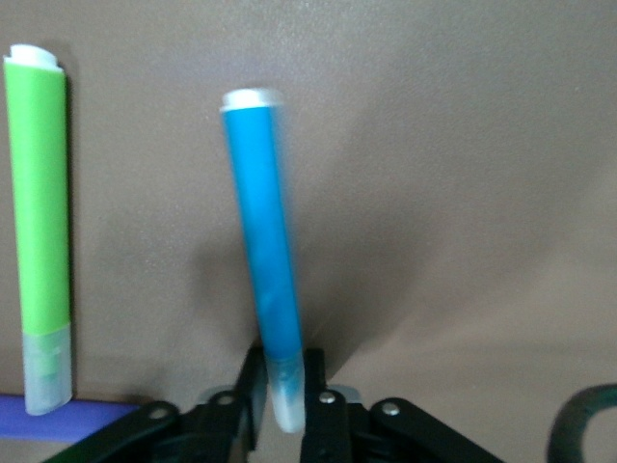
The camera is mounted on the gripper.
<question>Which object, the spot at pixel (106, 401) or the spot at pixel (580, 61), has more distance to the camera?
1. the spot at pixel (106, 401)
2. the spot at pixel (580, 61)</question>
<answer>1. the spot at pixel (106, 401)</answer>
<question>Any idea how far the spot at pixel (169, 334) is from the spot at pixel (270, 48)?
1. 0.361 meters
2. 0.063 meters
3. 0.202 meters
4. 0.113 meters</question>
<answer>4. 0.113 meters</answer>
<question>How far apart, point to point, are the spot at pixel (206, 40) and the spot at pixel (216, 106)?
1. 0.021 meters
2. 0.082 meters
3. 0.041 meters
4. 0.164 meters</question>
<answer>1. 0.021 meters</answer>
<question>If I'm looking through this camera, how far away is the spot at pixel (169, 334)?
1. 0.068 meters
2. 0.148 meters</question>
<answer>2. 0.148 meters</answer>
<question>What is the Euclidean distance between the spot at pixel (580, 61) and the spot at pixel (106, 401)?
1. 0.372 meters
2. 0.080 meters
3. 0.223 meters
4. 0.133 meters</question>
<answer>3. 0.223 meters</answer>
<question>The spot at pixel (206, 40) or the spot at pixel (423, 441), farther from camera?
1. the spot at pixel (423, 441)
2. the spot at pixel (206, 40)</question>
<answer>2. the spot at pixel (206, 40)</answer>
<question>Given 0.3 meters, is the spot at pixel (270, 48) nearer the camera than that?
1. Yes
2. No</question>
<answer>1. Yes</answer>
